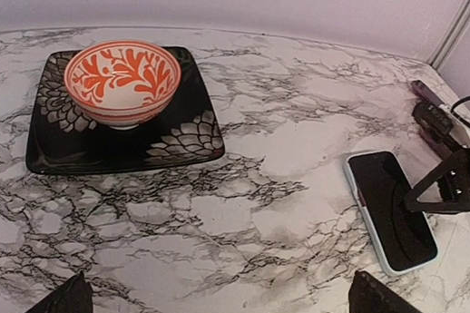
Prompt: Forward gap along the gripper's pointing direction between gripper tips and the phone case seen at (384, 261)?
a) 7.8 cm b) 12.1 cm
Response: b)

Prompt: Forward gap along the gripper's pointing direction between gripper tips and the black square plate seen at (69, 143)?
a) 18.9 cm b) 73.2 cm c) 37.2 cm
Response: a)

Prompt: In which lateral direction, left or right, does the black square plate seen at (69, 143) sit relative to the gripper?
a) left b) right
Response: a)

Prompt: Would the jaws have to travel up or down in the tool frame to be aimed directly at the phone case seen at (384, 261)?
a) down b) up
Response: a)

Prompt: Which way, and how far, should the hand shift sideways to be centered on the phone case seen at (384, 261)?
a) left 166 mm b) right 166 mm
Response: b)

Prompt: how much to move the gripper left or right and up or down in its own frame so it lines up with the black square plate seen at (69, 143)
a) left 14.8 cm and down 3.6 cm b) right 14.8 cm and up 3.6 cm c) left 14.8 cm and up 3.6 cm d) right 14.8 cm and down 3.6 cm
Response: a)

